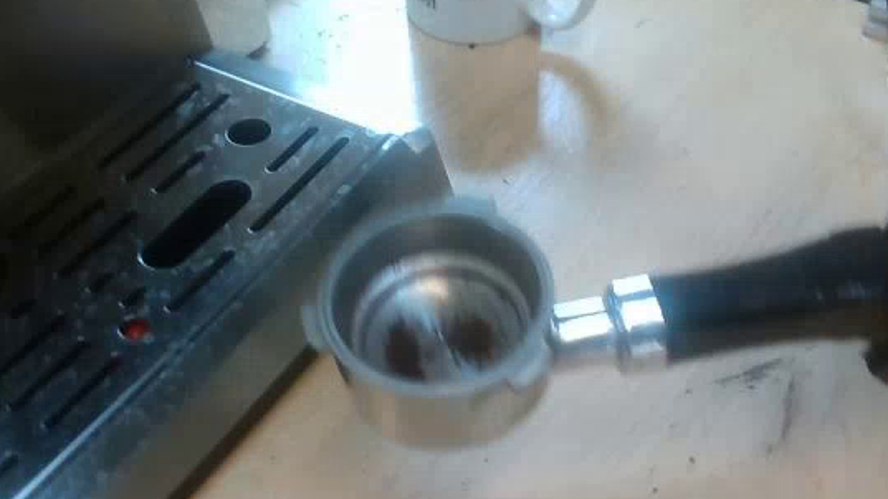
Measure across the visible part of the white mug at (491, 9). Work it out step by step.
Actual size ≈ 10.5 cm
Edges: (407, 9), (589, 9)
Apparent size = 589 − 407 = 182 px
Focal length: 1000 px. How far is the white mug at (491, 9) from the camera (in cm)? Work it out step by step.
Depth = focal length × actual size / apparent size = 1000 × 10.5 / 182 = 57.7 cm
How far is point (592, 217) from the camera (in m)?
0.49
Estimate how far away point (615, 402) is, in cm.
41.7
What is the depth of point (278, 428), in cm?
40.4
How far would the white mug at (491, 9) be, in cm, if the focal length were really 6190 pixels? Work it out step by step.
Depth = focal length × actual size / apparent size = 6190 × 10.5 / 182 = 357.1 cm
